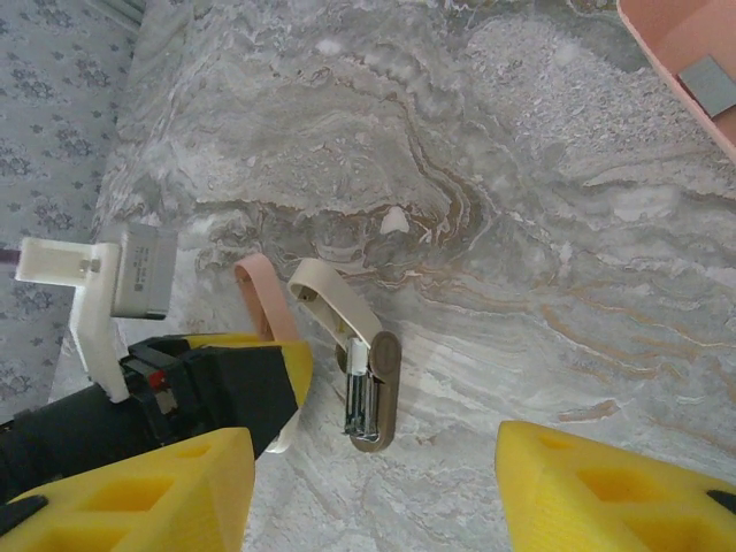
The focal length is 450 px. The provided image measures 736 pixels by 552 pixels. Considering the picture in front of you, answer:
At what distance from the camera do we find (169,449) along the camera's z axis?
8.0 centimetres

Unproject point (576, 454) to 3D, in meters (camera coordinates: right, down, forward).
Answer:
(0.035, 0.030, 0.075)

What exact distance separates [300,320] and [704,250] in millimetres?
228

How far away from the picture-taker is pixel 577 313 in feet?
0.65

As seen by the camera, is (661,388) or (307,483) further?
(307,483)

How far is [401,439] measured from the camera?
24.0cm

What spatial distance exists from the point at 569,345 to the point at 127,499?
0.18 metres

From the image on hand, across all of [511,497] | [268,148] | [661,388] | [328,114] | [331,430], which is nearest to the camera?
[511,497]

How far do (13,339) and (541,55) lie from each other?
0.69 m

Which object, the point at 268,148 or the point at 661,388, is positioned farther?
the point at 268,148

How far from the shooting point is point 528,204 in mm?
225

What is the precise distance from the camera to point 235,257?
0.38 meters

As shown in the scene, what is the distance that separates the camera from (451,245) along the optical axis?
0.812 feet

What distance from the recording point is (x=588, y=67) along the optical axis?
220 millimetres

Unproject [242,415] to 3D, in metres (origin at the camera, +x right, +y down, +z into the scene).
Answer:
(-0.061, 0.067, 0.214)

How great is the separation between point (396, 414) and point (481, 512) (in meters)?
0.06

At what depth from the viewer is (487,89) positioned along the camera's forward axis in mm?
255

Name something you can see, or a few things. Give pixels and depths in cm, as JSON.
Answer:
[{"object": "table", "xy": [519, 230], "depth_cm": 22.5}, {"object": "stapler", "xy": [368, 397], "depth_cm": 23.9}, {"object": "pink tray", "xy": [688, 33], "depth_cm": 19.3}, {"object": "staples", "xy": [704, 86], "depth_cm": 18.3}]
